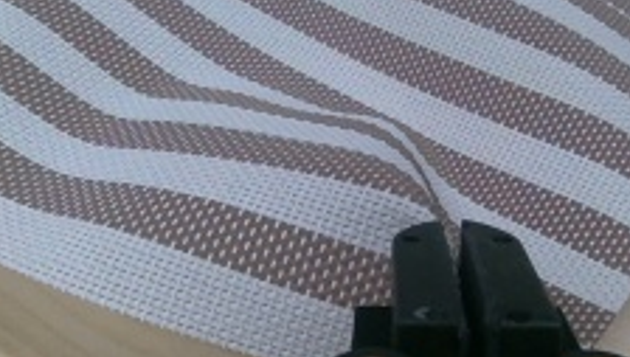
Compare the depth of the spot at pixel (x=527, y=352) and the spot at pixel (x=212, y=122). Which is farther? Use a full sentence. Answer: Ranking the spot at pixel (x=527, y=352) and the spot at pixel (x=212, y=122) by depth, the farther comes out as the spot at pixel (x=212, y=122).
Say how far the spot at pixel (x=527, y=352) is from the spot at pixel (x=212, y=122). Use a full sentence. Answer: Measured point to point, the spot at pixel (x=527, y=352) and the spot at pixel (x=212, y=122) are 4.6 inches apart.
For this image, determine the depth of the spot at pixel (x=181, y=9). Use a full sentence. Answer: The distance from the camera to the spot at pixel (x=181, y=9) is 8.0 inches.
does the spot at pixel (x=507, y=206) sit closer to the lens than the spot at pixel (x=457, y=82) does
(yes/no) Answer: yes
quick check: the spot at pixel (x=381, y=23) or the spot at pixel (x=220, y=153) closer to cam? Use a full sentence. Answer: Looking at the spot at pixel (x=381, y=23) and the spot at pixel (x=220, y=153), what sits nearer the lens is the spot at pixel (x=220, y=153).
